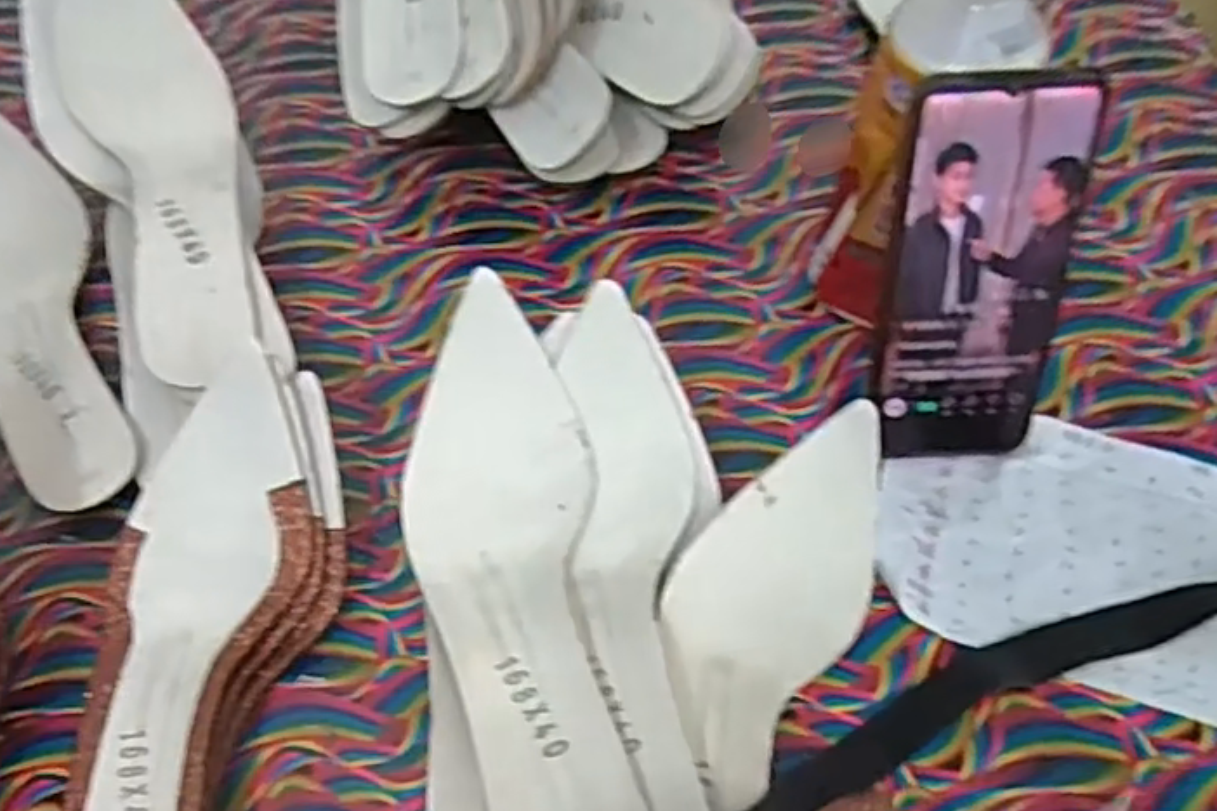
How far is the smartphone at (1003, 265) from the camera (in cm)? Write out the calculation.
Edges: (1016, 71), (945, 456)
Physical span across the view: about 16.6 cm
Span in pixels = sqrt((1016 - 945)^2 + (456 - 71)^2) = 391 px
Focal length: about 1030 px
Distance from the camera = focal length * physical span / span in pixels = 1030 * 16.6 / 391 = 43.7 cm
